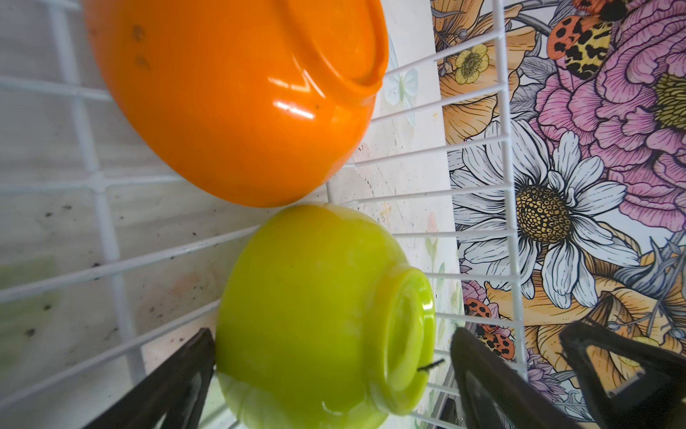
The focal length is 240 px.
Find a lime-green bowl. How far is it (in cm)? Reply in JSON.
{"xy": [327, 320], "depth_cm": 8.2}
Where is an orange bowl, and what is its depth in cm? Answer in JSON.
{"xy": [244, 85], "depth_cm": 6.8}
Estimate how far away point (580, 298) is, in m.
0.43
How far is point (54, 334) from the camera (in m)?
0.08
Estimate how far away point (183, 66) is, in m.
0.06
